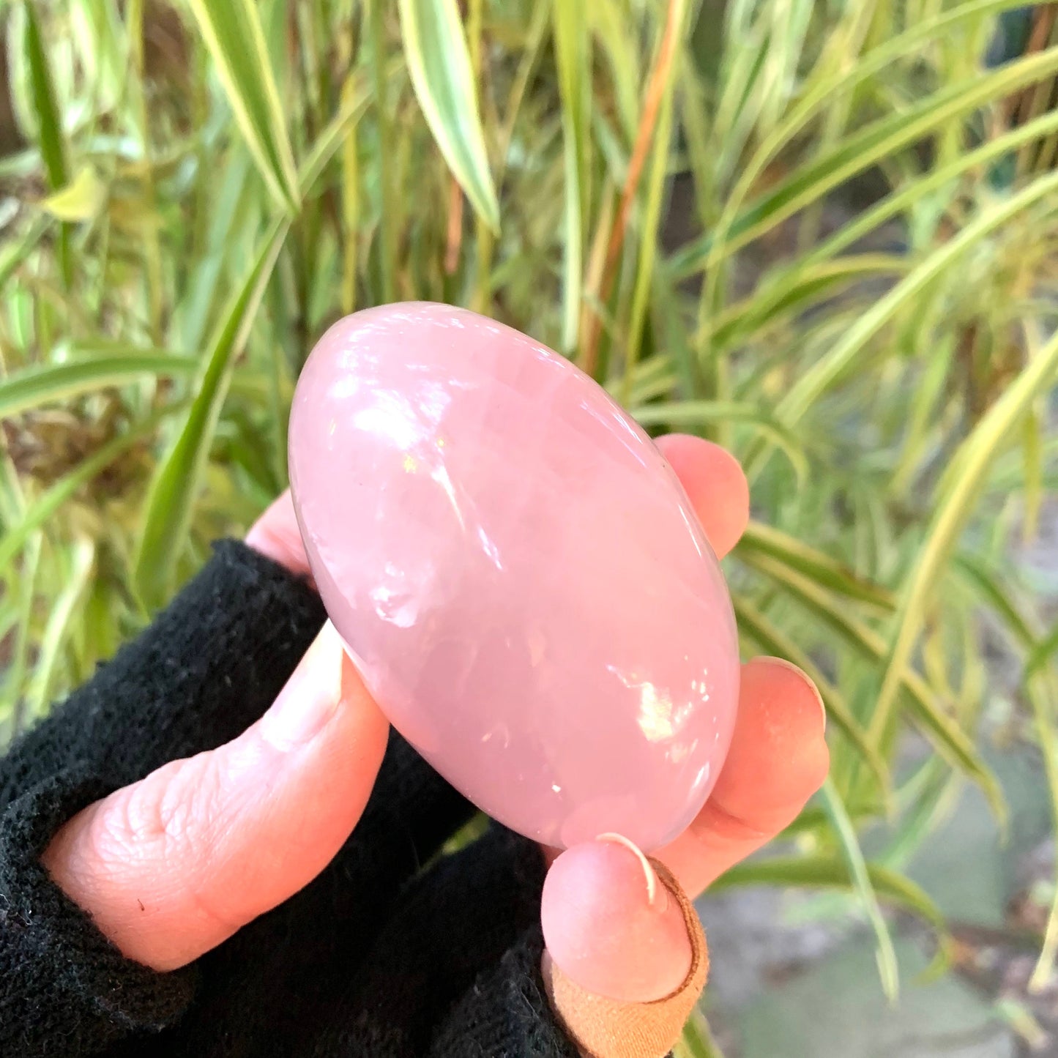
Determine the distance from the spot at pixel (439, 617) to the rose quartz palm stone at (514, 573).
About 0.010 metres.
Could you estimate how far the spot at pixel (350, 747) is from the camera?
About 0.147 metres.
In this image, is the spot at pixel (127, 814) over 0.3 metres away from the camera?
No.
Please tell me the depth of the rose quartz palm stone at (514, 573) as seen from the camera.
About 0.133 metres.
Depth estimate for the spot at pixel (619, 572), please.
About 0.135 metres.
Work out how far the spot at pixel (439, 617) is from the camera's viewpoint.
About 0.135 metres.
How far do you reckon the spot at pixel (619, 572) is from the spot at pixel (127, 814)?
About 0.066 metres.
